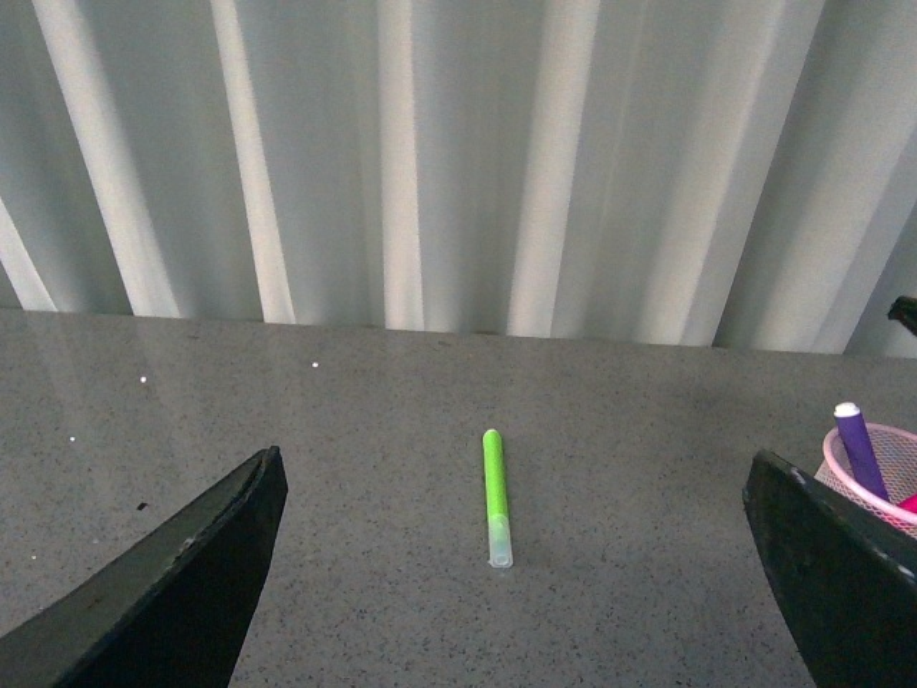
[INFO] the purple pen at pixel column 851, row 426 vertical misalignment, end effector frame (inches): down: 6
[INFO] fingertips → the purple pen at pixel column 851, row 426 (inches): 15
